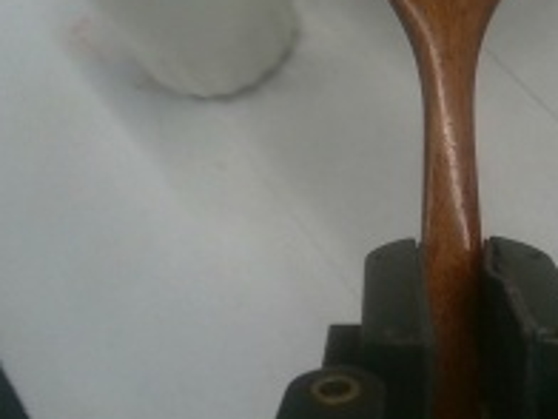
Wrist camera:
Point column 38, row 158 vs point column 414, row 146: is the first one nearer the camera? Yes or no?
Answer: No
What's the depth to point column 95, row 161? Use centimeters. Digits only.
Answer: 24.6
Depth of point column 491, row 44 from the viewer? Use centimeters. Digits only.
Answer: 22.0
What distance is point column 320, row 161 from the camera at? Use centimeters. Digits only.
Answer: 22.1
I'd like the distance from the camera to point column 166, row 283. Use centimeters. Digits only.
Answer: 22.0
What's the range from the camera to point column 414, row 86? Use centimeters. Digits only.
Answer: 22.2
